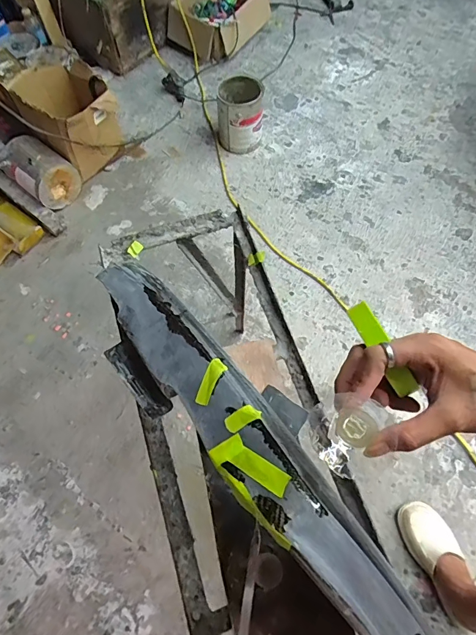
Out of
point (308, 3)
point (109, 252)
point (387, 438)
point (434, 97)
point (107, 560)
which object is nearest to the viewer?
point (387, 438)

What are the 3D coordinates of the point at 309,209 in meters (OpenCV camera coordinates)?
(0.256, -0.388, 1.437)

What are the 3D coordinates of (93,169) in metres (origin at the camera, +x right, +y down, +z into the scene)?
(-0.536, -0.550, 1.489)

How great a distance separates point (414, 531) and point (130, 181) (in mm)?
1426

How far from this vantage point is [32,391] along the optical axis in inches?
45.48

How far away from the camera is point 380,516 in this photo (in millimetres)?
1012

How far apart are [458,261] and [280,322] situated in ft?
3.254

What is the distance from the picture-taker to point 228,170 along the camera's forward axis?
1.529 meters

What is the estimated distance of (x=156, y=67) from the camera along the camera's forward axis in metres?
1.790

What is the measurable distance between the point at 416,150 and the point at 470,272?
54.8 centimetres

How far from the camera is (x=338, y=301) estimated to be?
127.1cm

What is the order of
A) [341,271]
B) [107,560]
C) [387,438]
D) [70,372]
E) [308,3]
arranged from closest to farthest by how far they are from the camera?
[387,438]
[107,560]
[70,372]
[341,271]
[308,3]

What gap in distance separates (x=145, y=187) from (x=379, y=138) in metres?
0.938

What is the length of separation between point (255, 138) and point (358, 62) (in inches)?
29.48

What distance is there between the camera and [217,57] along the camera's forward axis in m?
1.830

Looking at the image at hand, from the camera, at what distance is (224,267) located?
4.288ft

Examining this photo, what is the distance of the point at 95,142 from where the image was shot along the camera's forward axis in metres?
1.408

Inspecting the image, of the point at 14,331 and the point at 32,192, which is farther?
the point at 32,192

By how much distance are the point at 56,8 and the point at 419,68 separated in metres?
1.592

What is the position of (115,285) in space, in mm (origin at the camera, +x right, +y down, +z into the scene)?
(-180, -46, 586)

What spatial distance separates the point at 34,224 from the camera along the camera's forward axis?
1370mm

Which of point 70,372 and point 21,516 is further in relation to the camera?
point 70,372

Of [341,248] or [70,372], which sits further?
[341,248]
